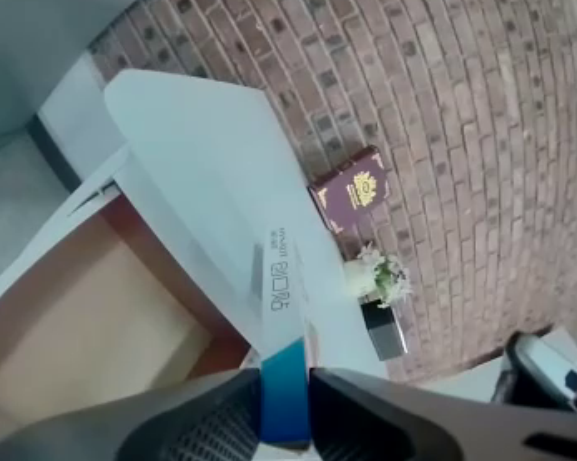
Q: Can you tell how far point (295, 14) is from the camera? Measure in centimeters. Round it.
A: Approximately 51 cm.
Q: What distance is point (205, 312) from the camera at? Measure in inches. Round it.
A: Approximately 14 in.
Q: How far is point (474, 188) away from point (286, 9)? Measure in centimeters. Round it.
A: Approximately 77 cm.
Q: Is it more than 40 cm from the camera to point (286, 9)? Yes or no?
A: Yes.
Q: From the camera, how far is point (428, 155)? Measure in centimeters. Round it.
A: Approximately 69 cm.
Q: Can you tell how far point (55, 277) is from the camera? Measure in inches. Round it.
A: Approximately 9 in.
